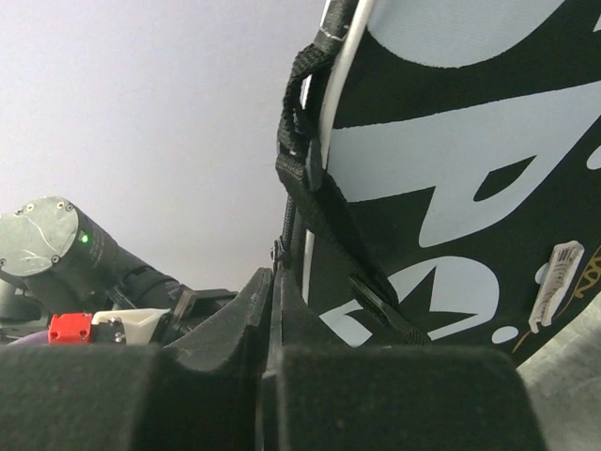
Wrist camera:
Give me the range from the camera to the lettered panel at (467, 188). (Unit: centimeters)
15.9 cm
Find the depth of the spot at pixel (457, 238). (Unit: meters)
0.179 m
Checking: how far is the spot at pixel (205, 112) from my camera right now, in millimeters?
653 mm
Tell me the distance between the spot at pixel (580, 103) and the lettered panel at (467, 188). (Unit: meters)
0.048 m
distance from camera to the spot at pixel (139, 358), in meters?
0.032 m
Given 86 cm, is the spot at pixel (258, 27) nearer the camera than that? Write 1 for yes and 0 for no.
1
